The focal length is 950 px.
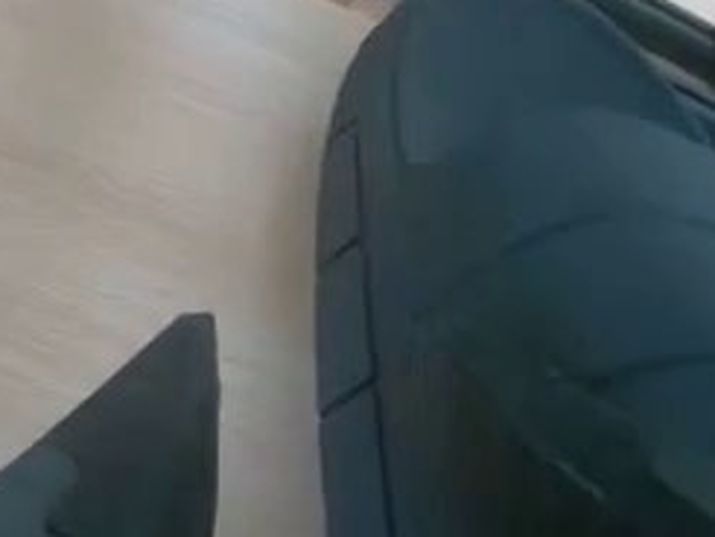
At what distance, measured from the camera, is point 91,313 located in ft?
1.002

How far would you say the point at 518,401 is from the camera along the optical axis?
0.289 ft

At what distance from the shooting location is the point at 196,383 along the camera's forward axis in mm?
94

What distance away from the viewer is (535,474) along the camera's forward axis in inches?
3.09

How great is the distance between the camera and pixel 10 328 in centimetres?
29.0

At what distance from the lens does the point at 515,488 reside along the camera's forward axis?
83mm

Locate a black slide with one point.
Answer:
(658, 372)

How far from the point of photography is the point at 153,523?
7.2cm
